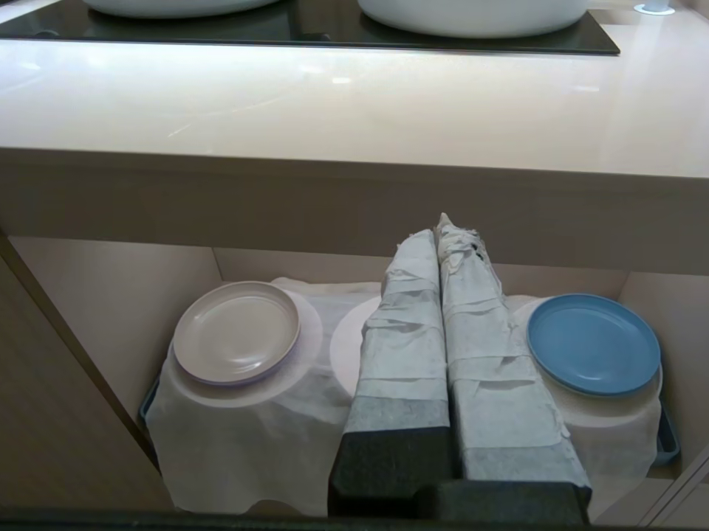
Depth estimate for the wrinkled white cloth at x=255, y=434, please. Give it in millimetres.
686
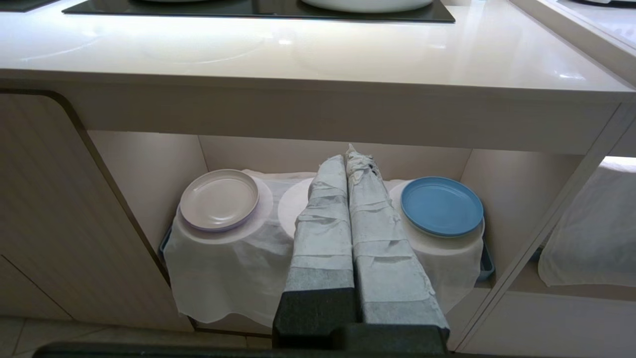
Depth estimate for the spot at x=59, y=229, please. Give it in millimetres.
691
